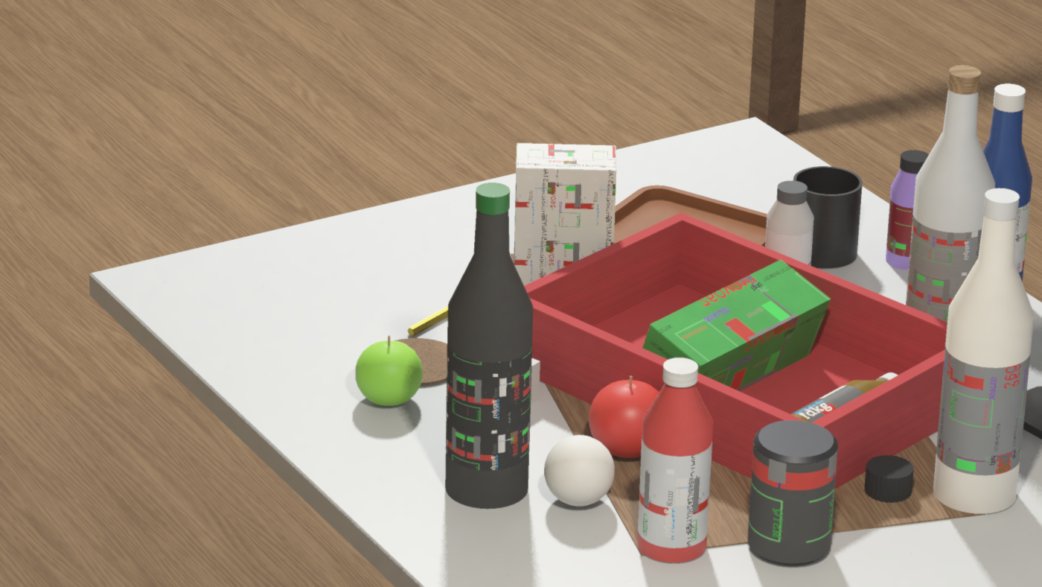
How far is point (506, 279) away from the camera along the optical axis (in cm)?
316.0

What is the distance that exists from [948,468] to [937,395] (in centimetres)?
13.4

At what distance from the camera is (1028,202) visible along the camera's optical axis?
11.723 feet

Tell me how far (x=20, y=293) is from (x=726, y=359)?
1.806 metres

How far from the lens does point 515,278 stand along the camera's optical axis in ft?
10.395

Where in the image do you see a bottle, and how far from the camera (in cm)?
(949,202), 341.5 cm

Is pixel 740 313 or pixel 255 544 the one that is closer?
pixel 740 313

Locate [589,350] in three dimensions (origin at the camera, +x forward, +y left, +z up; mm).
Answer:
(3395, -64, -54)

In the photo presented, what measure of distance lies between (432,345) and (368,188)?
1.773 m

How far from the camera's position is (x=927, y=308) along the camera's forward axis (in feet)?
11.395

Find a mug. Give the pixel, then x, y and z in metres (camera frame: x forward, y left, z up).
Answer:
[833, 214], at (3.658, -0.318, 0.081)

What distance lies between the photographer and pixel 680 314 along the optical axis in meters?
3.389

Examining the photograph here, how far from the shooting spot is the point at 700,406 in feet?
10.227

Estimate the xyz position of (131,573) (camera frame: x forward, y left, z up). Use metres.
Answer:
(4.303, 0.467, -0.335)

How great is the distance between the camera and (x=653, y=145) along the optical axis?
3.948 metres

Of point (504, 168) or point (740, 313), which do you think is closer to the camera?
point (740, 313)

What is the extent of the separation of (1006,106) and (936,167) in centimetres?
14.7

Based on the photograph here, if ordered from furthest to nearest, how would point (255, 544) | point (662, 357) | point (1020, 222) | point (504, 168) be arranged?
1. point (504, 168)
2. point (255, 544)
3. point (1020, 222)
4. point (662, 357)

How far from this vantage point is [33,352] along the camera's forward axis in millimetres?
4794
